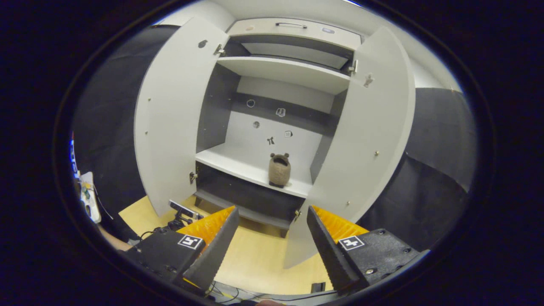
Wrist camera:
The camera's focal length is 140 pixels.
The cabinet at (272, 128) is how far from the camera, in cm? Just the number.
68.6
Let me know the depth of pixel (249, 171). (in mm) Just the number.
509
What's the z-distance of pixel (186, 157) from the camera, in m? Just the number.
0.432
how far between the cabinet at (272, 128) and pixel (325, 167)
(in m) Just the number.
0.411
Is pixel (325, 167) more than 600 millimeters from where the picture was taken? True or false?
False
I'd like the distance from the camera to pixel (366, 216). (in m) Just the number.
0.923
